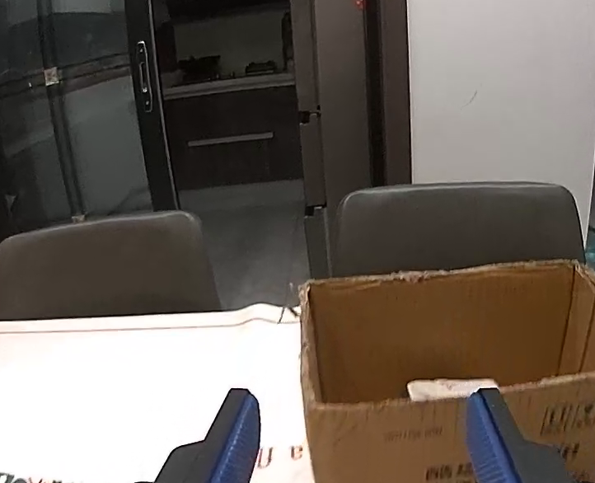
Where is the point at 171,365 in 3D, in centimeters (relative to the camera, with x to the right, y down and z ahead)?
(-15.1, 14.3, 57.1)

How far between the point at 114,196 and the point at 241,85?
182.4 centimetres

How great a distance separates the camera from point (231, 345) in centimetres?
59.8

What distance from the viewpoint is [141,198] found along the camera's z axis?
5.398 ft

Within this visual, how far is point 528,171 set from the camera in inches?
55.54

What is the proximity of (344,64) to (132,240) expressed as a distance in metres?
1.048

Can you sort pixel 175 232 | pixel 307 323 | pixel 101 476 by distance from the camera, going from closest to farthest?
pixel 307 323, pixel 101 476, pixel 175 232

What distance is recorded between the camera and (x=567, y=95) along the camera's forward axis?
130.4 cm

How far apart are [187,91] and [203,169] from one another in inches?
21.79

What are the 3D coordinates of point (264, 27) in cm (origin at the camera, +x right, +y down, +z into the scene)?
(-26.9, -152.1, 339.4)

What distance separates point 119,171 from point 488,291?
1.457 meters

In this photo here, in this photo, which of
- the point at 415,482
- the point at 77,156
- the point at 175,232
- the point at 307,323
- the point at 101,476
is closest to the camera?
the point at 415,482

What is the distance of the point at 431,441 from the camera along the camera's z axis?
266mm

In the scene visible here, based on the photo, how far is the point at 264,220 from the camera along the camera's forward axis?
3.004 metres

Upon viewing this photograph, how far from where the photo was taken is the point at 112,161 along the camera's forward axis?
1595 mm

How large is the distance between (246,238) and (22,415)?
2.305 meters

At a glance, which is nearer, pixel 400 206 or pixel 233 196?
pixel 400 206

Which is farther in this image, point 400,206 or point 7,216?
point 7,216

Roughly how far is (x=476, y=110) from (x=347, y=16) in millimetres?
495

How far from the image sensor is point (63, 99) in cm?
150.8

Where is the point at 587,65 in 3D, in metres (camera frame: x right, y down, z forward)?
(0.840, -0.540, 1.260)

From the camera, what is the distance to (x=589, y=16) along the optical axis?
1201mm

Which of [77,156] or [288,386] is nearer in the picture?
[288,386]
